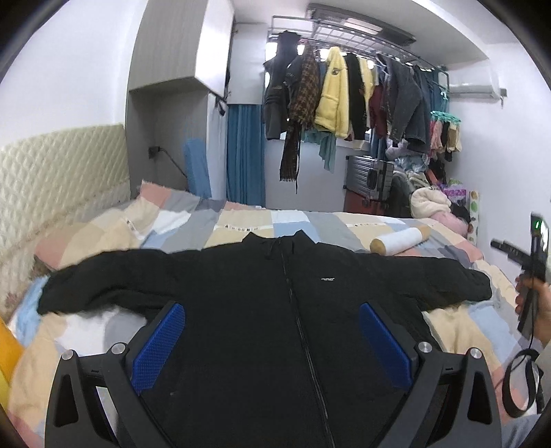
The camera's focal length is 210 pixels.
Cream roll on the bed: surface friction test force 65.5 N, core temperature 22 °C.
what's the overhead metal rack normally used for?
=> It's normally used for hanging clothes.
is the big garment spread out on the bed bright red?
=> No, the garment spread out on the bed is black.
What distance separates pixel column 426, row 94 from the camera? Answer in a sentence.
=> The camera is 1.092m from pixel column 426, row 94.
how far between pixel column 131, row 308 and the black jacket seen at column 269, row 310
Tell me briefly.
=> Roughly 0.305m in a straight line.
What's the distance from my viewpoint to pixel column 281, row 151? Tell me briefly.
=> Maybe 2.228m.
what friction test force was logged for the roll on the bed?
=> The logged friction test force is 65.5 N.
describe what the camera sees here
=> A bedroom with a long-sleeved dark garment laid out on a patterned bed, clothes hanging on a rack behind it, and blue-padded gripper fingers in the foreground.
delta depth pixel column 394, row 171 vs the black jacket seen at column 269, row 310? Tell me briefly.
=> 1.445m more distance.
